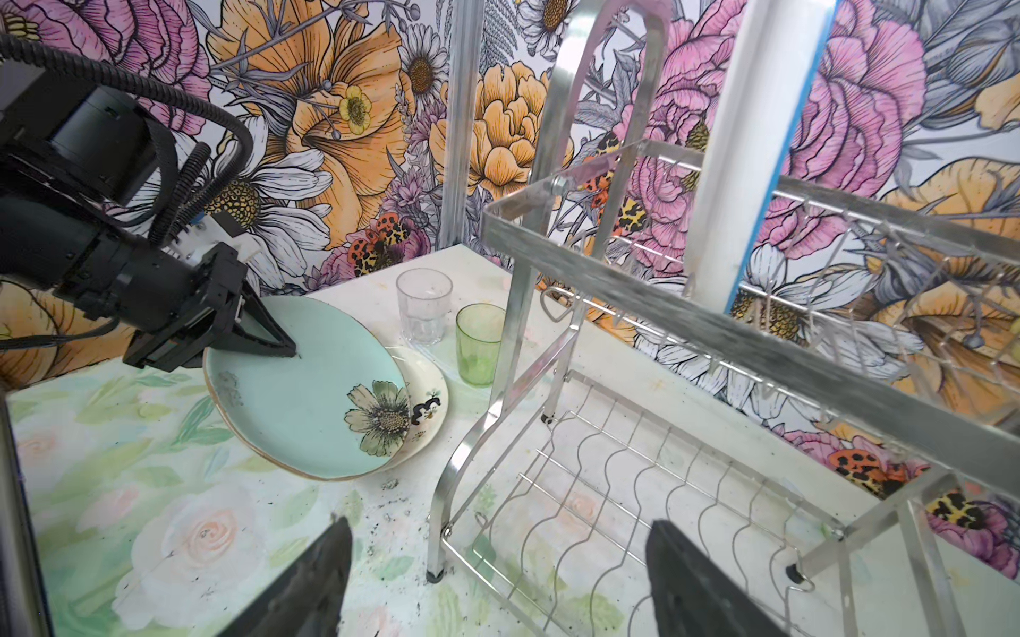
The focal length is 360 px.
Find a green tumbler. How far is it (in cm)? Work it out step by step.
Pixel: (479, 319)
Endpoints: (469, 383), (482, 303)
Size in the image = sqrt((482 - 469)^2 + (383 - 303)^2) = 81 px
Real size: about 11.0 cm
Distance from the camera = focal length * real size / size in the image = 360 * 11.0 / 81 = 48.9 cm
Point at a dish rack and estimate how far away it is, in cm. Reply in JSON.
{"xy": [593, 467], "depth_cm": 45.0}
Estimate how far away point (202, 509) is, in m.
0.346
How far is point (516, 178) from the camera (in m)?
0.733
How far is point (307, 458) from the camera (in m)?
0.319
